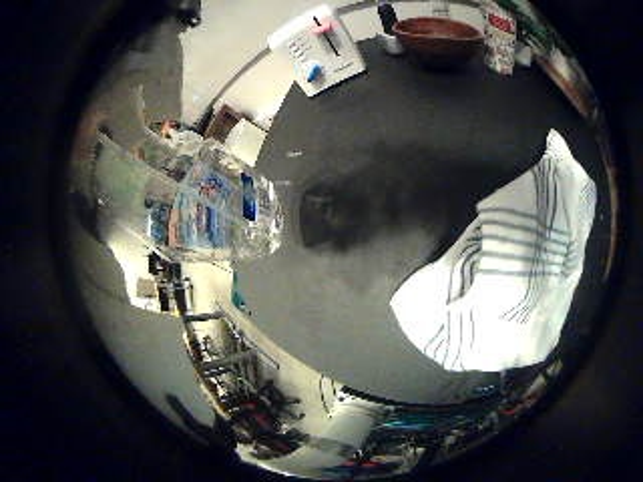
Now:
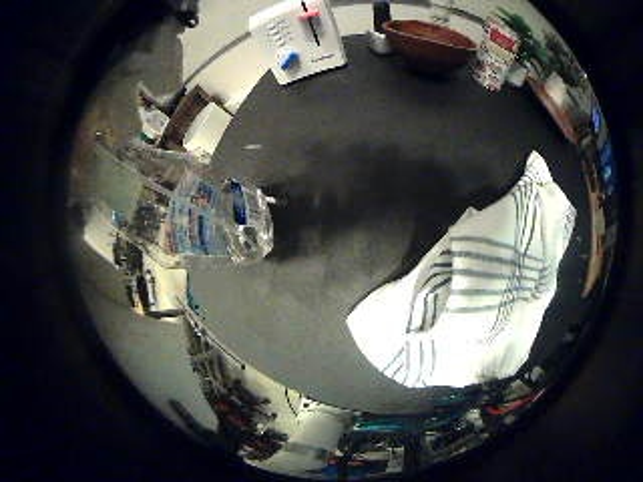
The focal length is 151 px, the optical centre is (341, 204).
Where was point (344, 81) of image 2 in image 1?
[366, 86]
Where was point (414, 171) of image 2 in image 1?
[441, 161]
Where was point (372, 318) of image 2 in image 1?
[411, 298]
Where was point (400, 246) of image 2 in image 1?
[435, 231]
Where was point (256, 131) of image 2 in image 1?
[291, 141]
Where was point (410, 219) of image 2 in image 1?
[441, 206]
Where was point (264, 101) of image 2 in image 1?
[296, 113]
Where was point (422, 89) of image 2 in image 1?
[438, 83]
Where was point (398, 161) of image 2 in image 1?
[425, 154]
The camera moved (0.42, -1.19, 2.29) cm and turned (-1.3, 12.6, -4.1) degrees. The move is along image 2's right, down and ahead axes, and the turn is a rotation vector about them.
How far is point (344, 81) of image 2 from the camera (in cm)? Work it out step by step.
Match in image 1: (366, 86)
Lens distortion: too large to triangulate
Depth by eye ≈ 24.9 cm
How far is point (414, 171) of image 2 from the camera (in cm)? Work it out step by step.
Match in image 1: (441, 161)
Lens distortion: too large to triangulate
Depth by eye ≈ 17.4 cm
